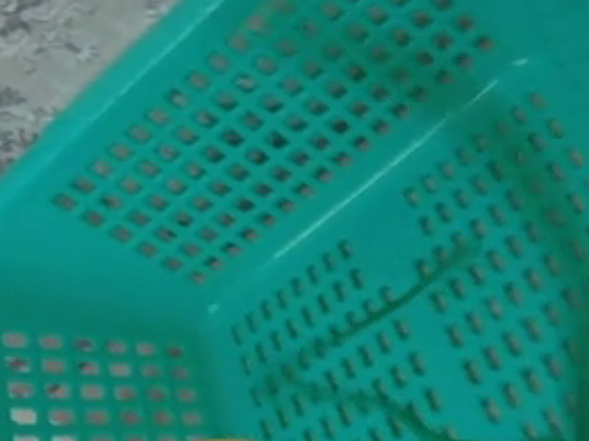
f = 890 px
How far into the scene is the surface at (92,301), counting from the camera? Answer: ~371 millimetres
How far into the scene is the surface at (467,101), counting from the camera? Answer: ~346 millimetres
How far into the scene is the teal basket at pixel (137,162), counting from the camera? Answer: ~347 millimetres
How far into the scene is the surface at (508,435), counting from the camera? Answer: ~298 millimetres
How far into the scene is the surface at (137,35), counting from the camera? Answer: ~328 millimetres
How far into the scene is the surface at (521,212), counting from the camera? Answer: ~319 millimetres
